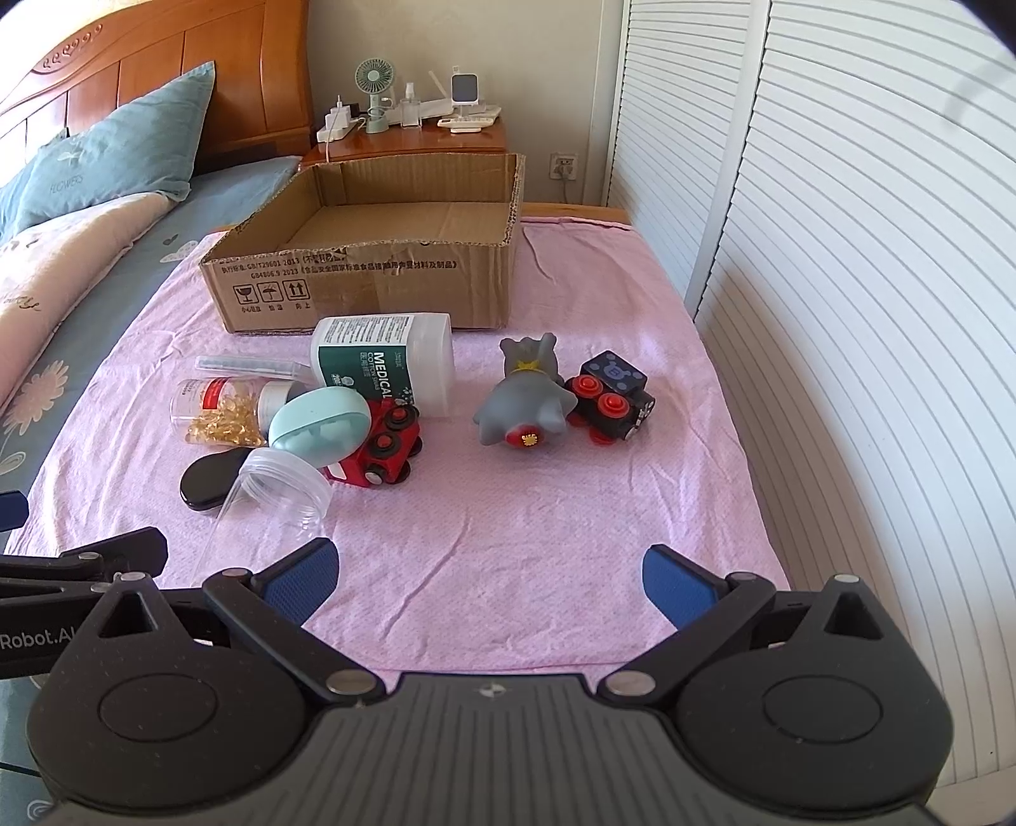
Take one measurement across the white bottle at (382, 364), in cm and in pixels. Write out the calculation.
Actual span ≈ 5.1 cm
Edges: (382, 314), (382, 398)
Apparent span = 398 - 314 = 84 px
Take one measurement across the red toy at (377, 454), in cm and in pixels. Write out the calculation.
Actual span ≈ 5.5 cm
Edges: (358, 485), (408, 405)
Apparent span = √((408 - 358)² + (485 - 405)²) = 94 px
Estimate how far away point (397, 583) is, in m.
0.234
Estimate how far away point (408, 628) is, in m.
0.219
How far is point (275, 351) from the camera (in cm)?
35.7
